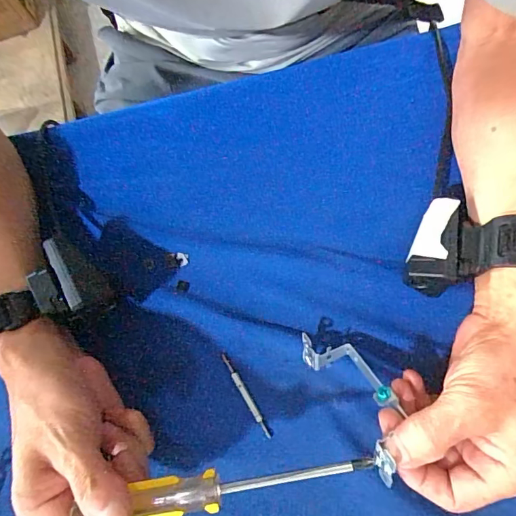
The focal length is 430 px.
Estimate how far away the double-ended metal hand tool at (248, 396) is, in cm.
32.7
